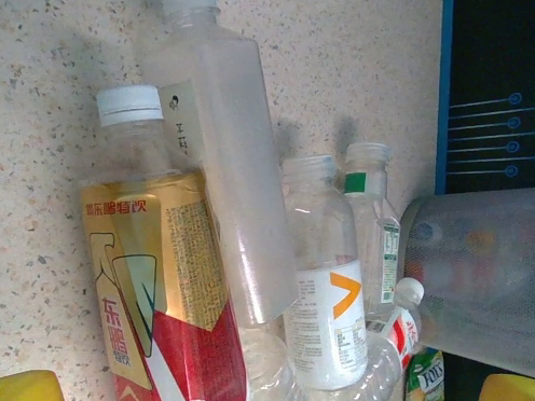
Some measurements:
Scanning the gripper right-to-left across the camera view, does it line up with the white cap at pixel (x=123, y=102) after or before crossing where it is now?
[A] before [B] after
[B] after

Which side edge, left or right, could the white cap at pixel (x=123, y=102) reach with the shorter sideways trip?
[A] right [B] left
[B] left

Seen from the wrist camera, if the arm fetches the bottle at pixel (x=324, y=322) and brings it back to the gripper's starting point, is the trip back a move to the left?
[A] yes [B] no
[A] yes

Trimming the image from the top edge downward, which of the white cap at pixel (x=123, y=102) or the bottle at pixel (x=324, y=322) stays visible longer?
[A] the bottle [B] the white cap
[A] the bottle

